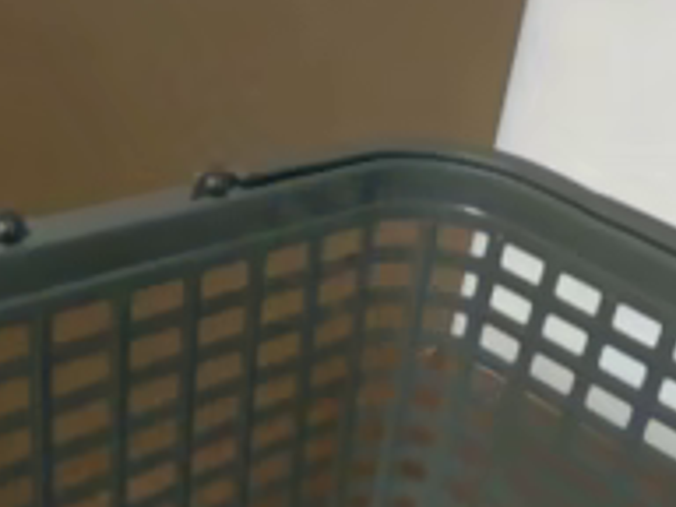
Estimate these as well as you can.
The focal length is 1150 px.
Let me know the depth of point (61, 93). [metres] 0.597
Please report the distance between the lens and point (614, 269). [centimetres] 53.9
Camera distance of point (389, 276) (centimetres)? 60.4
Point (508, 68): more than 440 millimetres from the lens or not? Yes.
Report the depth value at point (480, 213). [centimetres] 58.0
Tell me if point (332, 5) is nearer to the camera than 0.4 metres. No.
